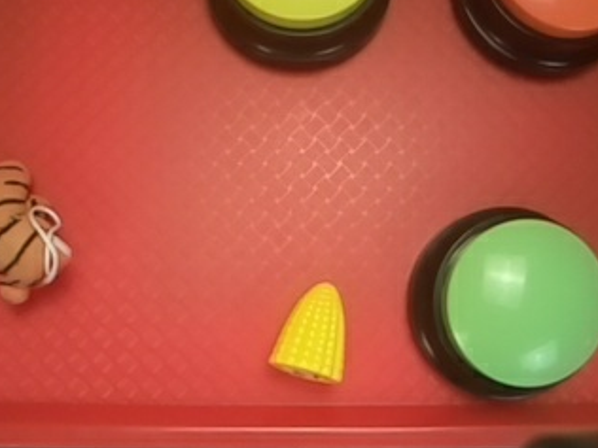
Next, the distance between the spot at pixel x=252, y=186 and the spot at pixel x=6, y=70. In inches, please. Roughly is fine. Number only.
5
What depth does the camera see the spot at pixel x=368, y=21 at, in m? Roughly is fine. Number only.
0.30
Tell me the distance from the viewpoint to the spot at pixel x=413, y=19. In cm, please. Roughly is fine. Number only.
32
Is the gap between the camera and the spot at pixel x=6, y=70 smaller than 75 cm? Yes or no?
Yes
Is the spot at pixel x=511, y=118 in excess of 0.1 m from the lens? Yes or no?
Yes
